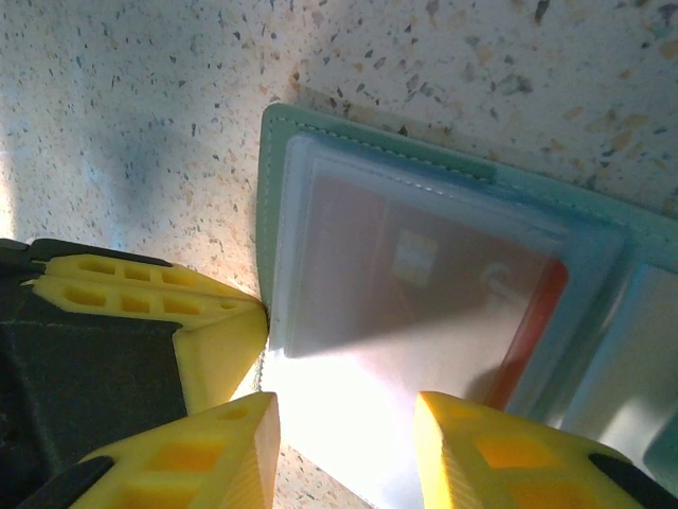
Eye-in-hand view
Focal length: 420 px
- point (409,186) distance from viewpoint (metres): 0.08
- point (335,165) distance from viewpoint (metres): 0.09
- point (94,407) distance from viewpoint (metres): 0.10
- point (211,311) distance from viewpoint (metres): 0.12
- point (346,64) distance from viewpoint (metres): 0.09
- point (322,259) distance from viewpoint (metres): 0.10
